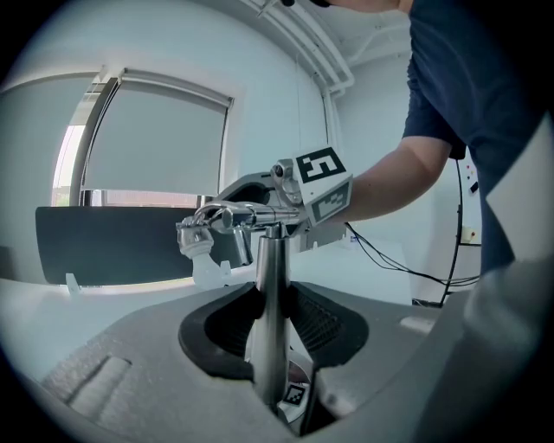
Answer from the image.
3D dist the spot at (270, 259) to the spot at (203, 186) = 71.8 centimeters
viewer distance to the spot at (270, 259) = 9.3 centimeters
true distance the spot at (231, 188) to the spot at (285, 240) = 14.4 centimeters
distance from camera to the spot at (226, 125) = 70.5 centimeters
the spot at (196, 176) vs the spot at (231, 188) nearer = the spot at (231, 188)
the spot at (285, 240) compared to the spot at (203, 186), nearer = the spot at (285, 240)
depth to the spot at (177, 177) = 55.4 centimeters
